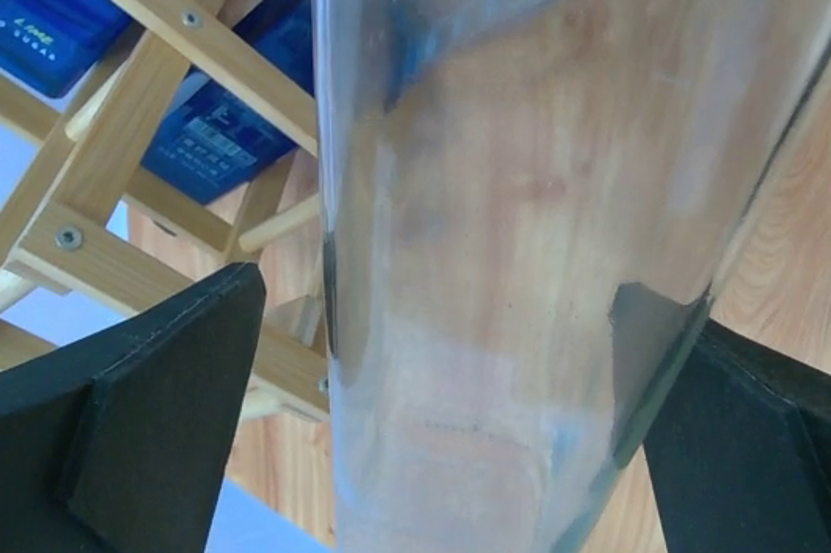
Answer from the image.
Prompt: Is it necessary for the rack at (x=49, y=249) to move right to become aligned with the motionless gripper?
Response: Yep.

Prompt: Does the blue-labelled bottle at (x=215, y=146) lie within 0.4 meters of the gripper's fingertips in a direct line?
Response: Yep.

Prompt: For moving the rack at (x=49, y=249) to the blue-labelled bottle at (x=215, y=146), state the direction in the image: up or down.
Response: Up.

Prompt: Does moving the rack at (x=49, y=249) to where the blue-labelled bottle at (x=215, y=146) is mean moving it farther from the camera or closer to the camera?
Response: Farther.

